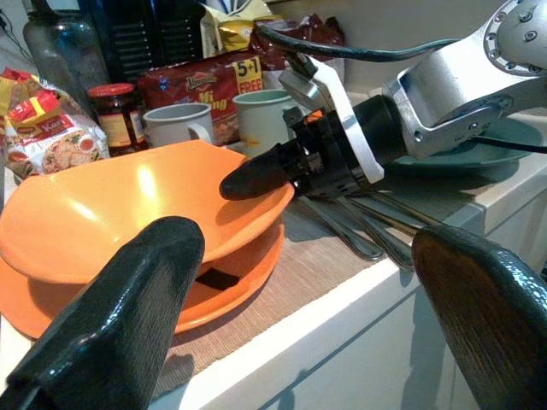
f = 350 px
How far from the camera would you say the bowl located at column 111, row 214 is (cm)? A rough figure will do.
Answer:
It's roughly 28 centimetres from the lens.
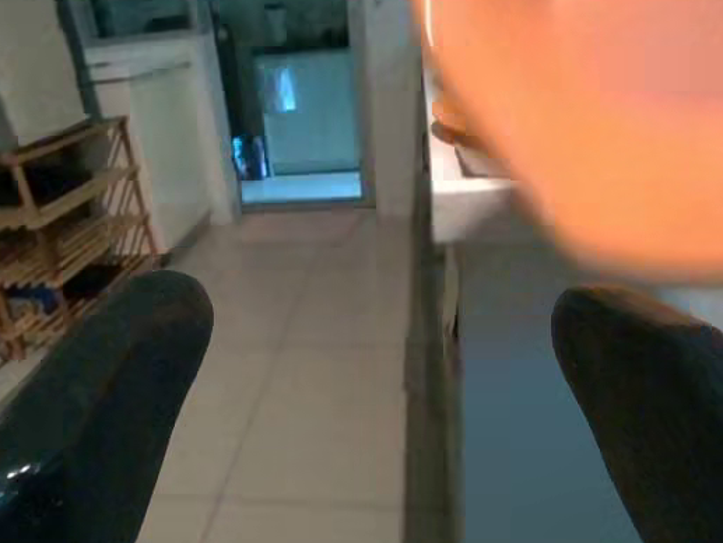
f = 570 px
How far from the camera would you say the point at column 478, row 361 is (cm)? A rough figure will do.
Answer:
It's roughly 44 centimetres from the lens.
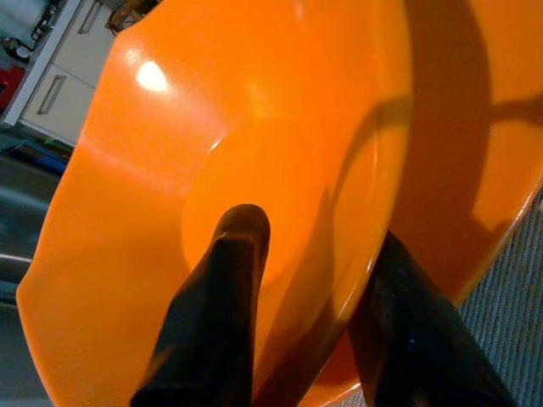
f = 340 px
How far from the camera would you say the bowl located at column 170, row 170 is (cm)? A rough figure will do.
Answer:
It's roughly 21 centimetres from the lens.
